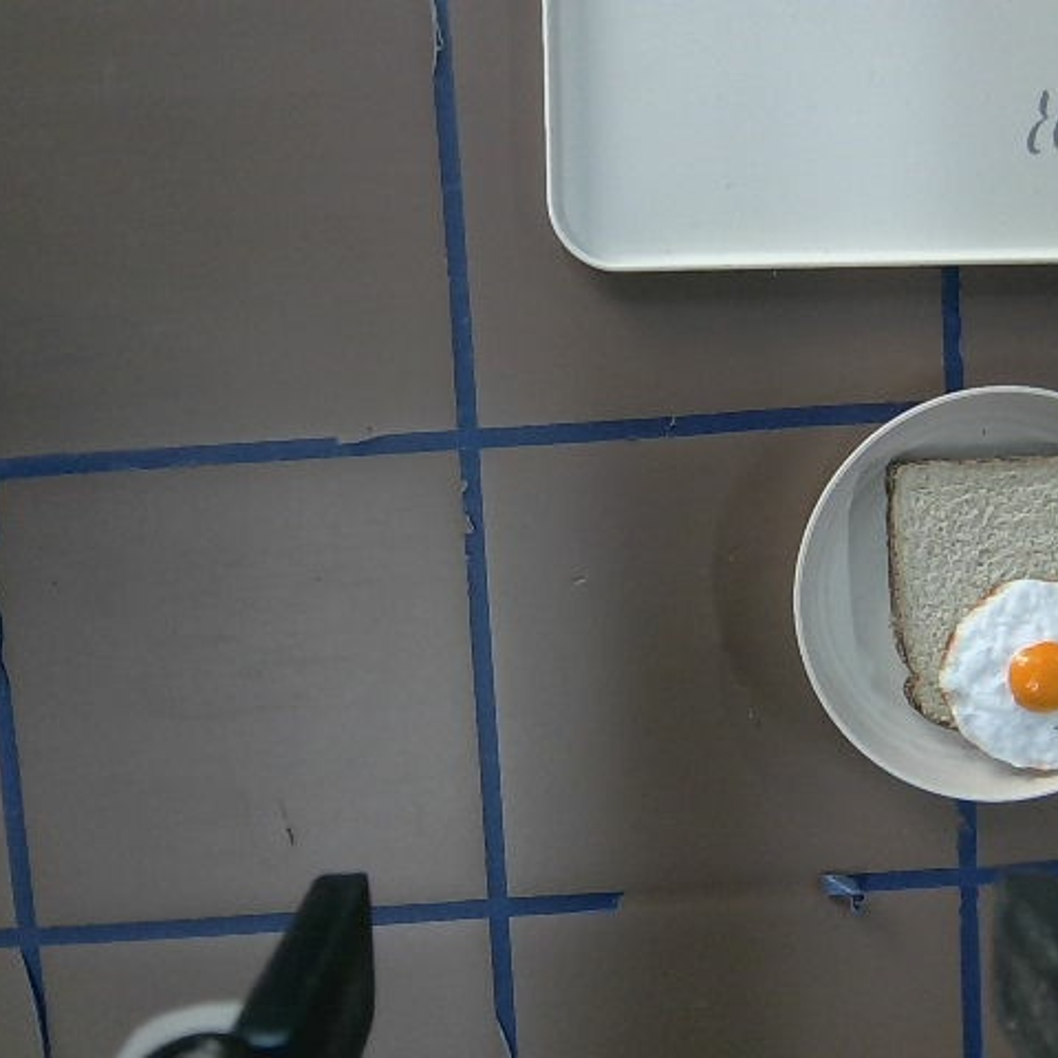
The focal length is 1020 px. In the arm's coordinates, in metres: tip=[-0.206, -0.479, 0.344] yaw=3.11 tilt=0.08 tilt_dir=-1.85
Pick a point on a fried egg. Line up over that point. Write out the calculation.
Fried egg: at (1037, 671)
Going straight down, the gripper lands at: (611, 625)
Gap right in the picture ~ 0.200 m
Gap up in the picture ~ -0.022 m
Picture right, in the arm's axes = (cos(yaw), sin(yaw)) = (cos(3.11), sin(3.11)) = (-1.000, 0.032)
Picture up, in the arm's axes = (-sin(yaw), cos(yaw)) = (-0.032, -1.000)
Move = gap right * picture right + gap up * picture up = 0.200 * (-1.000, 0.032) + (-0.022) * (-0.032, -1.000) = (-0.199, 0.028) m
Goal = tip + move = (-0.206, -0.479) + (-0.199, 0.028) = (-0.405, -0.451) m
Length of the move = sqrt((-0.199)**2 + 0.028**2) = 0.201 m
Lined up before moving (within 0.02 m)? 0.201 >= 0.02, so no
